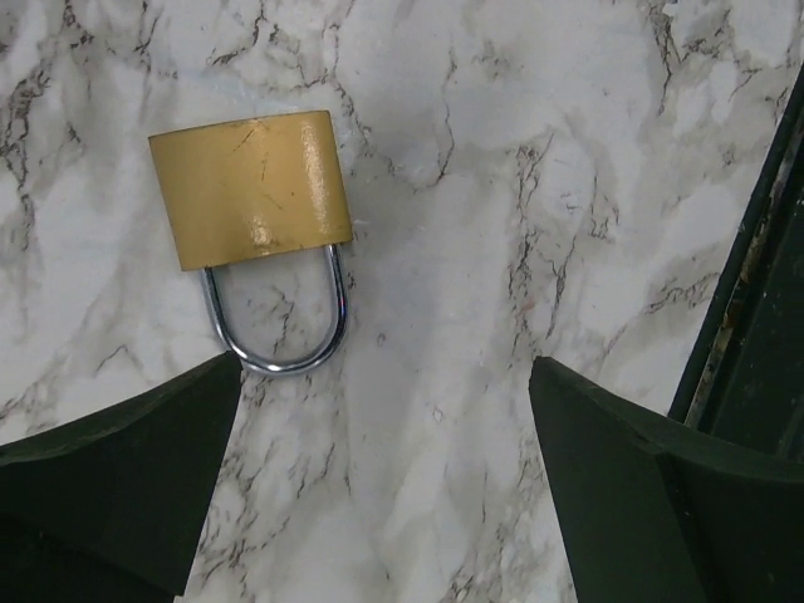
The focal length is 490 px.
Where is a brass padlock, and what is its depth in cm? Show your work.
Position in the image: (253, 187)
Opposite edges: (238, 121), (286, 373)
Apparent size = sqrt((286 - 238)**2 + (373 - 121)**2) = 257 px
True size ~ 10.1 cm
Distance = focal length * true size / apparent size = 490 * 10.1 / 257 = 19.3 cm
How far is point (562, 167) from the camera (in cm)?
21.7
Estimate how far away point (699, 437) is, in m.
0.088
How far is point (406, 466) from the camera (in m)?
0.225
